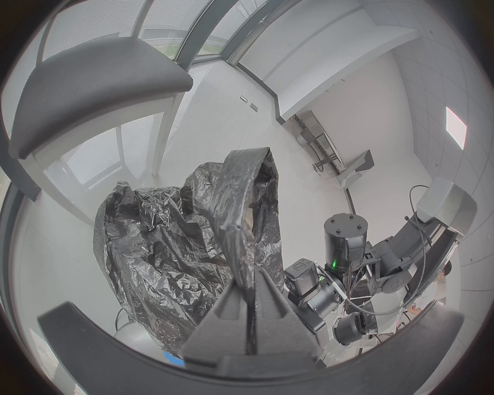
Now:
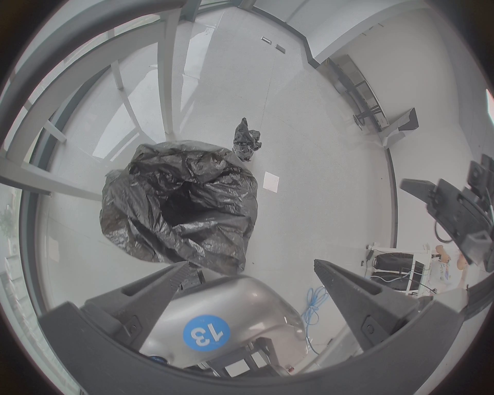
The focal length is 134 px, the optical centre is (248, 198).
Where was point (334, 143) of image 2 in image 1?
[294, 189]
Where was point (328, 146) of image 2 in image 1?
[288, 192]
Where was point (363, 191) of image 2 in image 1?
[322, 228]
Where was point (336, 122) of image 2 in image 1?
[296, 171]
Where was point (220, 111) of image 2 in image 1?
[198, 160]
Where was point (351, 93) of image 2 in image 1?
[312, 144]
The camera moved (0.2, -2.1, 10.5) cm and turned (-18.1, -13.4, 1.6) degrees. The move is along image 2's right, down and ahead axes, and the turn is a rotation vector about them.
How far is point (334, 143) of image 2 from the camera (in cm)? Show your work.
Same point in image 1: (294, 189)
Lens distortion: too large to triangulate
Estimated depth ≈ 94.9 cm
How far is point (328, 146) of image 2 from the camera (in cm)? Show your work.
Same point in image 1: (288, 192)
Lens distortion: too large to triangulate
Estimated depth ≈ 88.9 cm
